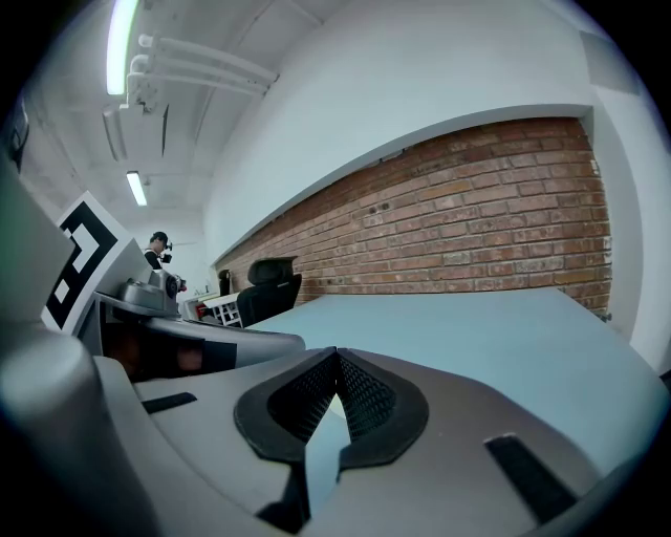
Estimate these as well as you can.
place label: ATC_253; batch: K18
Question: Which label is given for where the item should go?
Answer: ATC_253

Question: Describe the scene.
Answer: A gripper with dark textured fingers is held over a pale blue, mostly empty table beside a red brick wall set into white walls. In the background on the left there is a person, a black chair and a black-and-white patterned marker. Pipes and lit lamps run along the white ceiling.

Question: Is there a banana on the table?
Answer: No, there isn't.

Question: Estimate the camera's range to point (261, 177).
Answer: roughly 1140mm

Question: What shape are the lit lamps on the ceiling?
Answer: They are long, narrow strips.

